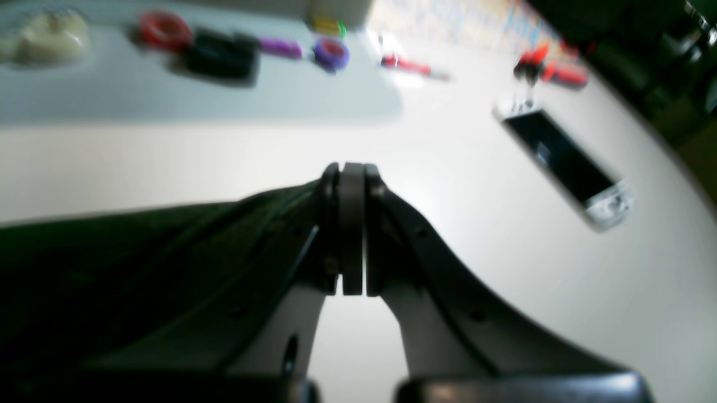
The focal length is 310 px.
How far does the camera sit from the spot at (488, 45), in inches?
The spot at (488, 45) sits about 26.5 in away.
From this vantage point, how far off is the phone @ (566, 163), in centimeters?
Estimated at 46.3 cm.
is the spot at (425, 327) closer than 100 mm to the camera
Yes
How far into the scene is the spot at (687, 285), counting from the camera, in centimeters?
About 41.8 cm from the camera.
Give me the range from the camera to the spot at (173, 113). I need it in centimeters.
Around 30.7 cm.
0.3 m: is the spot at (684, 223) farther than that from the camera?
Yes
